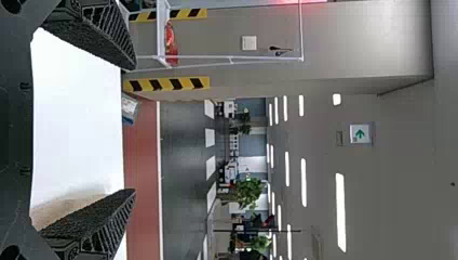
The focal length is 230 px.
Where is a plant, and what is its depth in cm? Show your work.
Pixel: (248, 187)
Opposite edges: (240, 208), (252, 179)
Span in the image = √((252 - 240)² + (208 - 179)²) = 31 px
Physical span ≈ 110.3 cm
Depth = focal length × physical span / span in the image = 230 × 110.3 / 31 = 818.4 cm
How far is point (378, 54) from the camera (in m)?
1.964
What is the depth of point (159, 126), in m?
3.124
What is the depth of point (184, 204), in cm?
420.5
